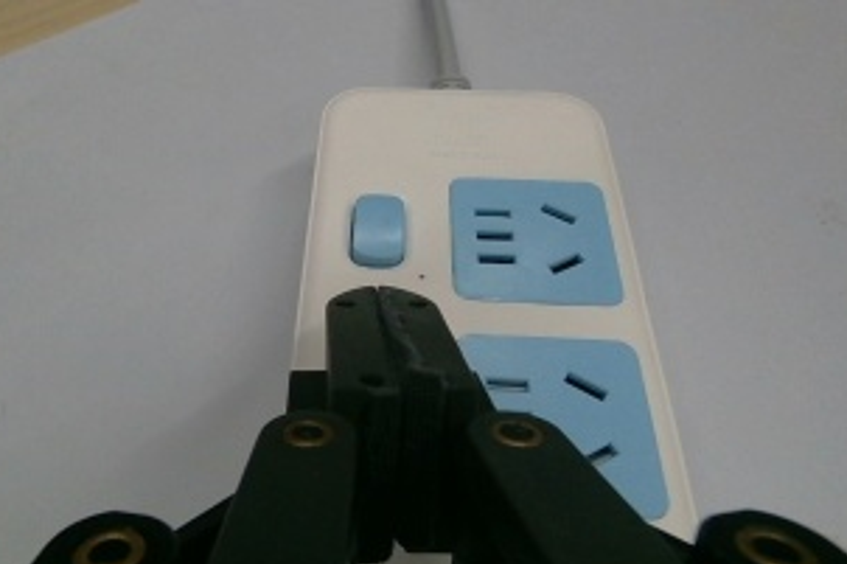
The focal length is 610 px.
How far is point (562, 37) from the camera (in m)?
0.215
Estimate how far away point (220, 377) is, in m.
0.149
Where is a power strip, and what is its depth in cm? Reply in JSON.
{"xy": [466, 214], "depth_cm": 13.5}
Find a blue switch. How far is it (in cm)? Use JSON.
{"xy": [377, 217], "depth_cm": 13.2}
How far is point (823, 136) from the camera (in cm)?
18.7
